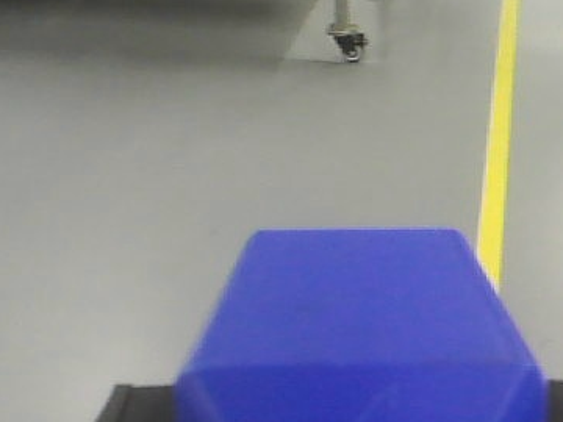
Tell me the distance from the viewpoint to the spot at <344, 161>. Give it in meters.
Approx. 2.005 meters.
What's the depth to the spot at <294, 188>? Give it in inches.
Approx. 75.8 inches.
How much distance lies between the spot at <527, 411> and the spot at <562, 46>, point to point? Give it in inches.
Approx. 102.0 inches.
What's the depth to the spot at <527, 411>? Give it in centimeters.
Approx. 8.6 centimeters.
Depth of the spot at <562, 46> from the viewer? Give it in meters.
Approx. 2.456 meters.
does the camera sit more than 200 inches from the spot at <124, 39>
No.
